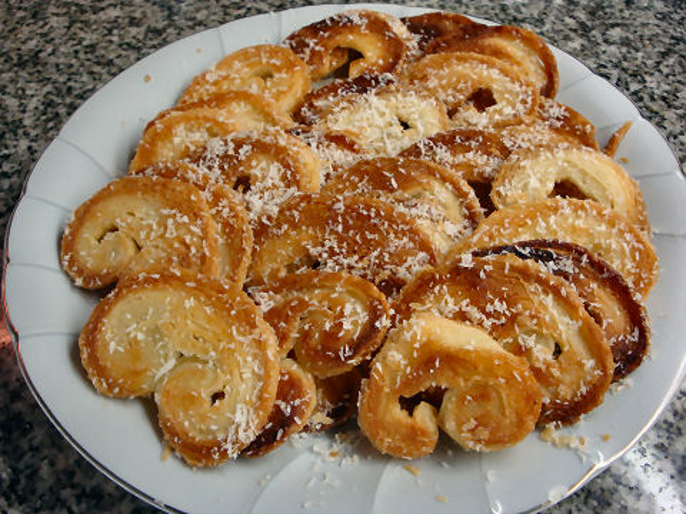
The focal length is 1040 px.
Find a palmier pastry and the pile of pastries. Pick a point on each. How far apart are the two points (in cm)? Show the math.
Palmier pastry: at (522, 326), depth ≈ 38.1 cm
Pile of pastries: at (366, 246), depth ≈ 40.6 cm
Offset in the image plane ≈ 6.4 cm
Depth offset = 40.6 − 38.1 = 2.5 cm
Total distance = √(offset in the image plane² + depth offset²) = √(6.4² + 2.5²) = 6.9 cm
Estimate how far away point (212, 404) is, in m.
0.379
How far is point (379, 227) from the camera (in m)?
0.407
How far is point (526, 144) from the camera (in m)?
0.448
